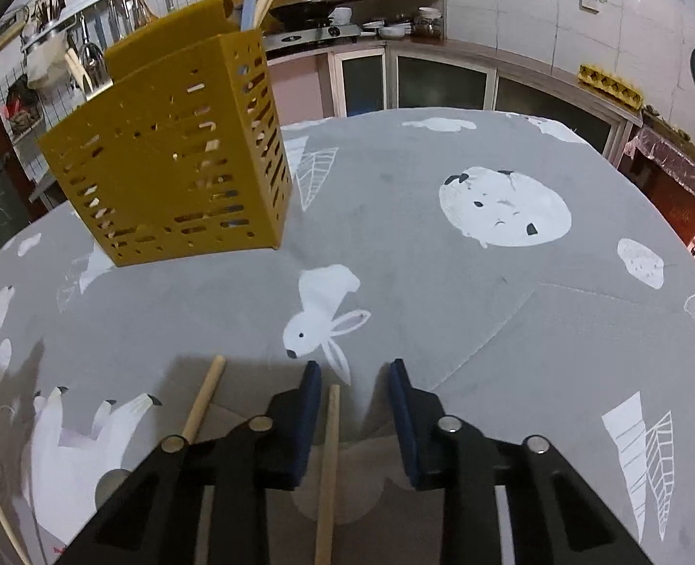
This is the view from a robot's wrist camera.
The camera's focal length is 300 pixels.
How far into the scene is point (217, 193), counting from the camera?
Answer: 0.153 metres
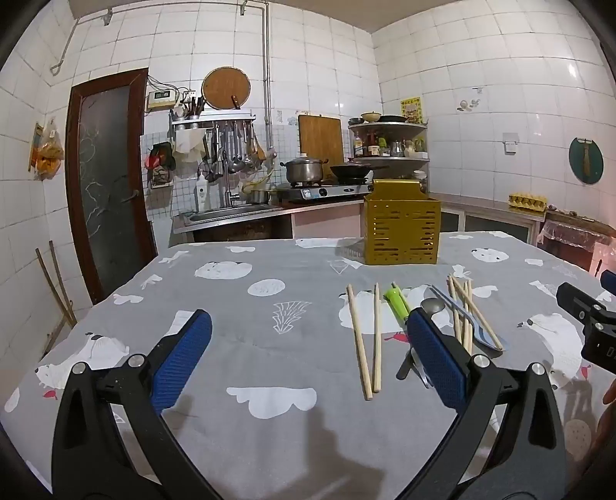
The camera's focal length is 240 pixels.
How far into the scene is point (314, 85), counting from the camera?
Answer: 1.757 metres
